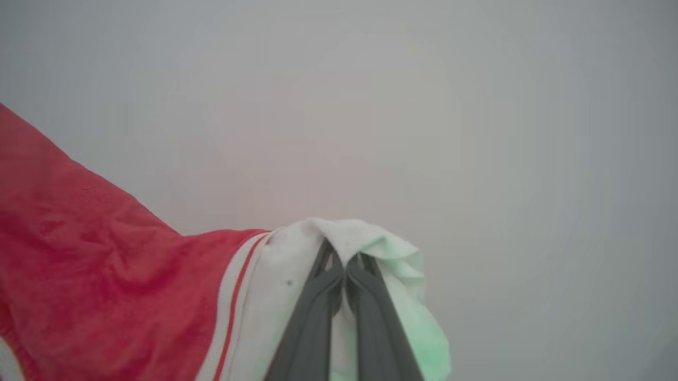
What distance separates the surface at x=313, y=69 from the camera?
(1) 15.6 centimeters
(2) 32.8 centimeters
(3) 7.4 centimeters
2

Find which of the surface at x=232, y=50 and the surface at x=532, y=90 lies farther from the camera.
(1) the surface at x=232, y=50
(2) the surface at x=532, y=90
1

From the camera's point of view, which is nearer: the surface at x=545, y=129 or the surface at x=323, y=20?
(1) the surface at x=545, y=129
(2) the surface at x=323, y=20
1

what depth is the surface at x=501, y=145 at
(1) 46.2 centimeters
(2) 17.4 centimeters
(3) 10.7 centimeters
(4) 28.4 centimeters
4

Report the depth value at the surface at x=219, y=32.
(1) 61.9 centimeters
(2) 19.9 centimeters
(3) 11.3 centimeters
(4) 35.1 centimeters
4

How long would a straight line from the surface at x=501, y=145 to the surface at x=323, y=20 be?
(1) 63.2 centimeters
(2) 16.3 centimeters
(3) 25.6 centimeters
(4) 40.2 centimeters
3

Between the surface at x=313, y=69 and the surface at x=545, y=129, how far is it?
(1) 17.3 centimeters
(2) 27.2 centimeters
2

